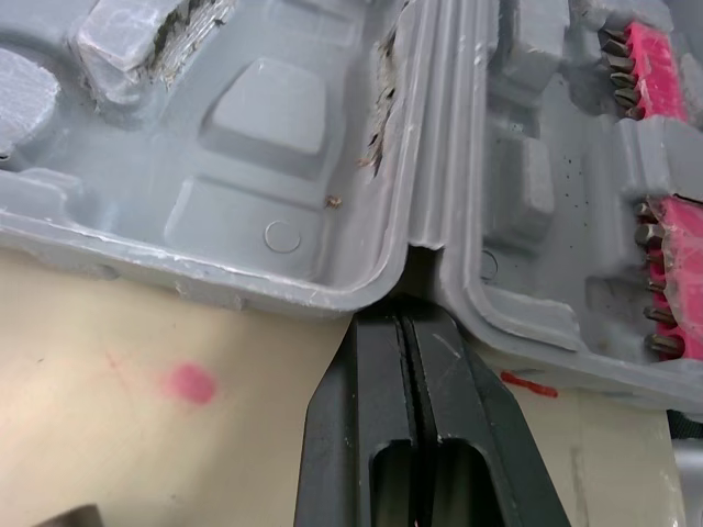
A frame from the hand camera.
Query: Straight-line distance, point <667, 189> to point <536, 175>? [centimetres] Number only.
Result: 3.7
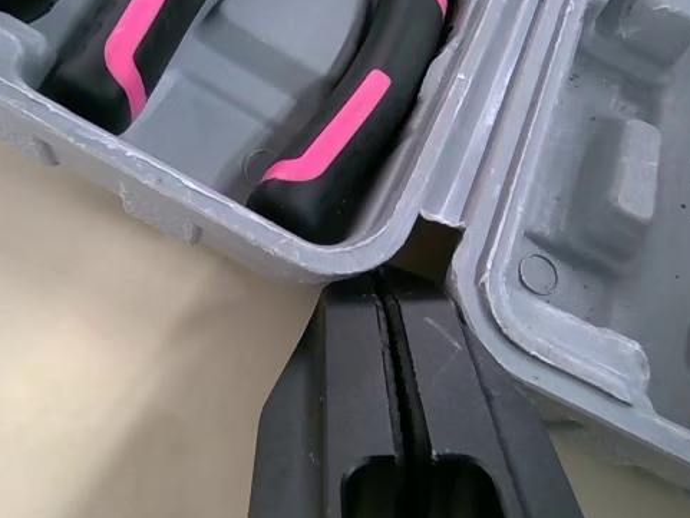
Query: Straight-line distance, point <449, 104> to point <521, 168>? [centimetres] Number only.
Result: 1.5
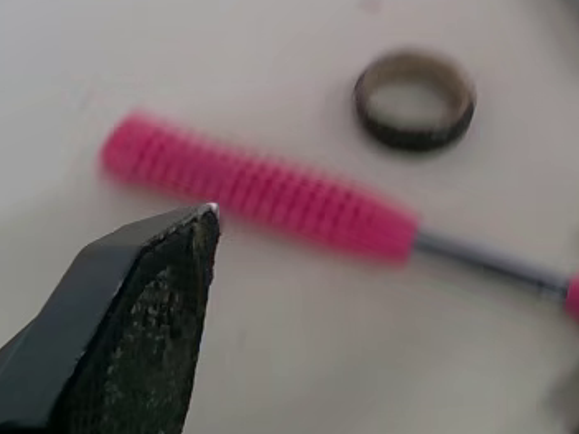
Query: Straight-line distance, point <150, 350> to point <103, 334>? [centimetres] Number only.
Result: 1.3
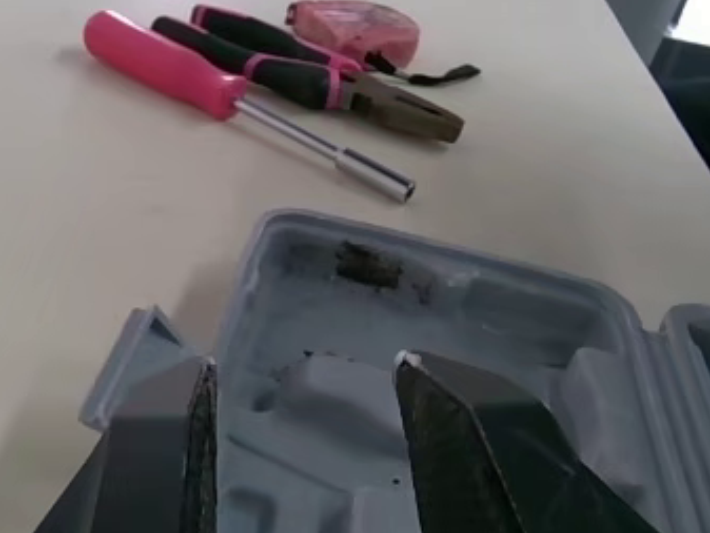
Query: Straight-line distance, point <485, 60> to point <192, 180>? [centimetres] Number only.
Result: 22.8
